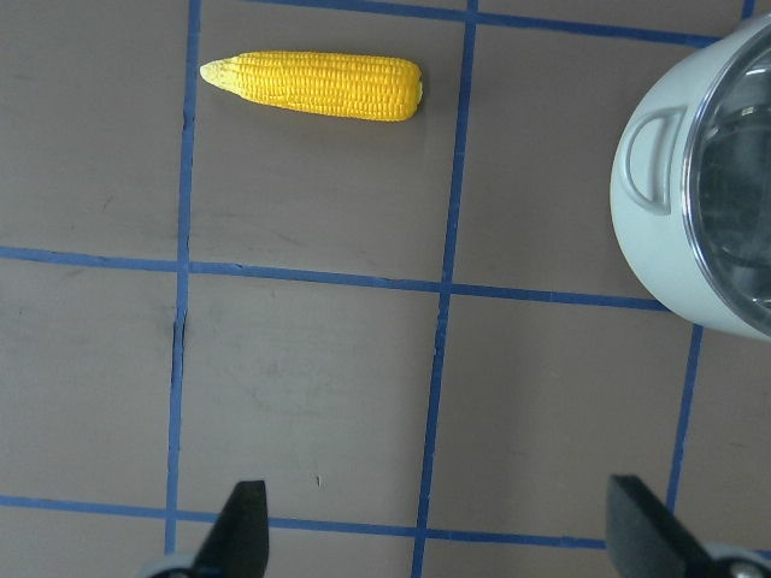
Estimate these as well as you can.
fingertip-to-corn displacement - left 6.6 cm, up 19.2 cm, forward 30.7 cm
left-right and up-down from the gripper's centerline to the lid - right 26.5 cm, up 11.4 cm
the lid offset from the gripper tips along pointing direction - 30.9 cm
